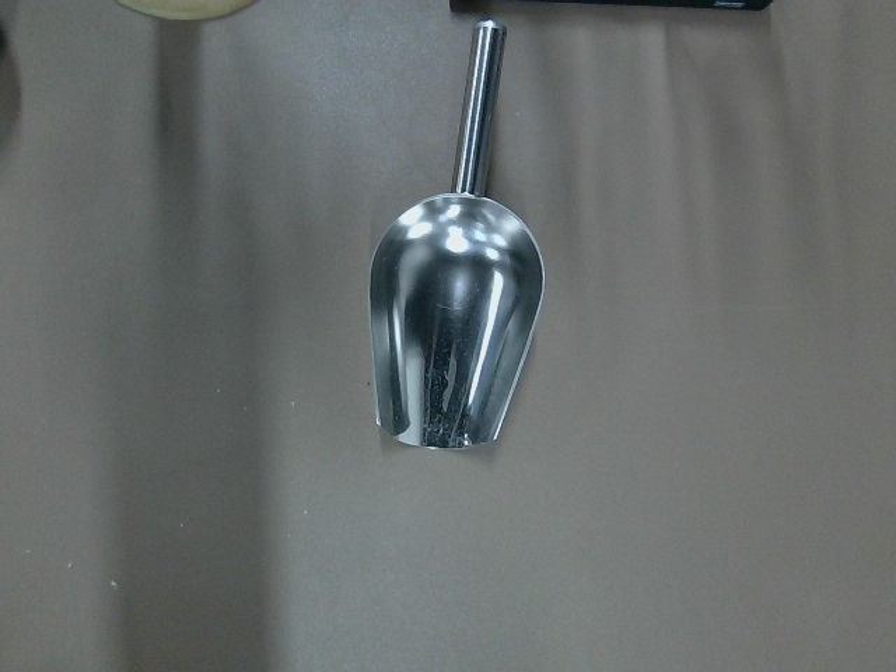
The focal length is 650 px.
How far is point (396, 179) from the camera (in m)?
0.395
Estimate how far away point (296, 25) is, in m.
0.395
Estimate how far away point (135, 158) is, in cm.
38.1
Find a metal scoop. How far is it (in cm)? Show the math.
Position in the image: (455, 272)
Edge pixels: (385, 233), (529, 233)
Size in pixels = 529 - 385 = 144 px
Physical size ≈ 7.9 cm
Depth = focal length · physical size / size in pixels = 650 · 7.9 / 144 = 35.7 cm
